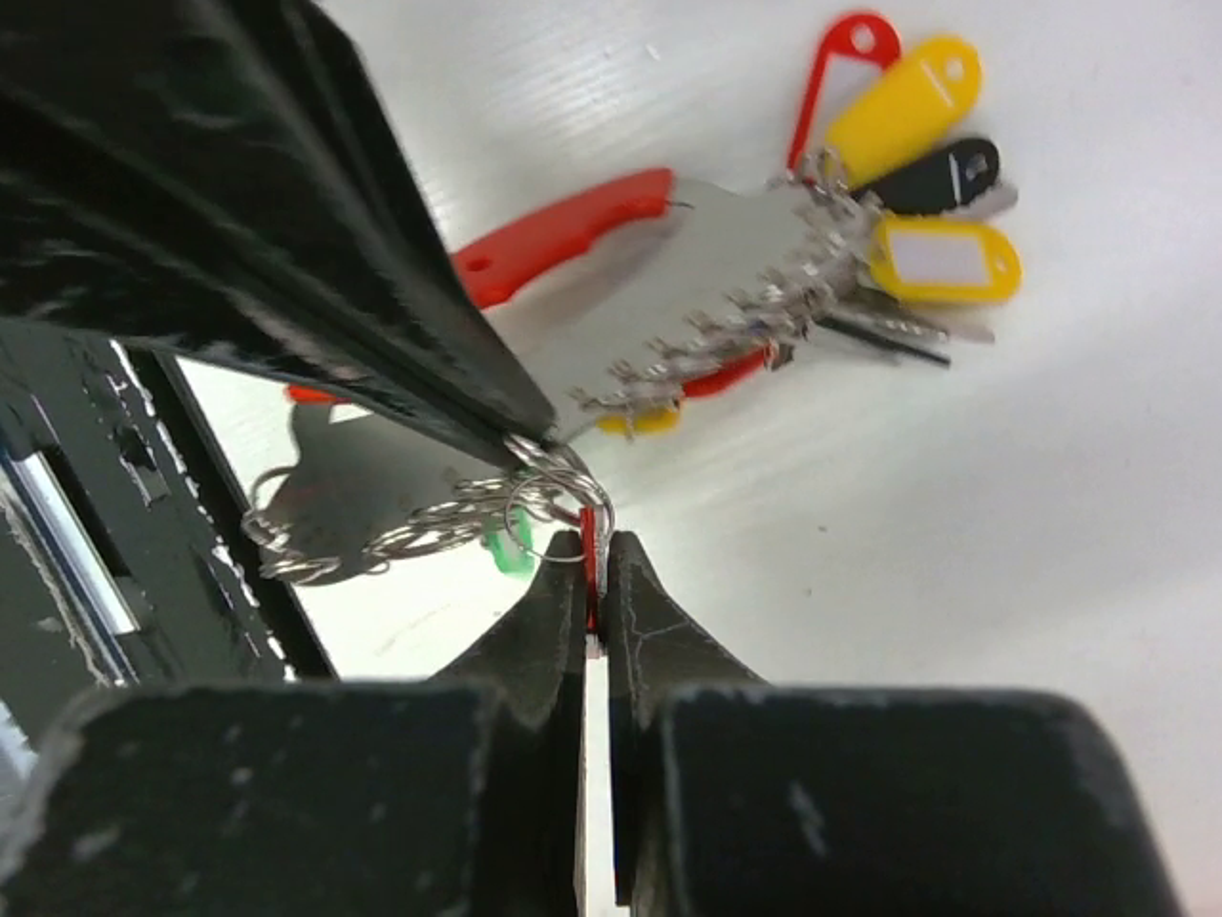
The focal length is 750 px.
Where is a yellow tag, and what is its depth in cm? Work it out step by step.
Pixel: (927, 90)
Edge pixels: (844, 168), (973, 48)
Size in pixels = √((973 − 844)² + (168 − 48)²) = 176 px
Real size ≈ 4.3 cm
Distance from the camera = focal length × real size ÷ size in pixels = 750 × 4.3 ÷ 176 = 18.3 cm
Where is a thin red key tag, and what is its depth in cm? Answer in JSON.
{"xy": [860, 46], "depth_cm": 19.6}
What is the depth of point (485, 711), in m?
0.035
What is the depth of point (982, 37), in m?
0.192
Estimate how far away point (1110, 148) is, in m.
0.194
